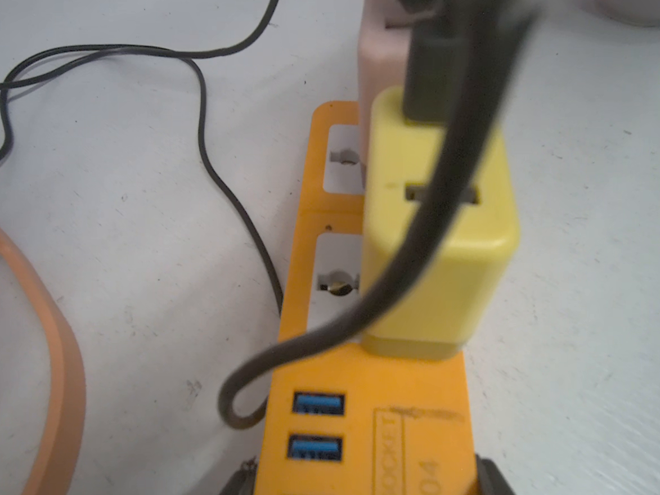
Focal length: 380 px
What's the depth to the spot at column 242, row 252?
About 6.0 inches.
The spot at column 208, row 23 or the spot at column 405, row 217: which one is nearer the camera?
The spot at column 405, row 217.
Not the pixel distance, the real one: how far is the spot at column 208, row 23 from the spot at column 242, row 252?
About 6.7 inches.
Please tell me whether the spot at column 11, row 106 or the spot at column 306, row 219 is farther from the camera.
The spot at column 11, row 106.
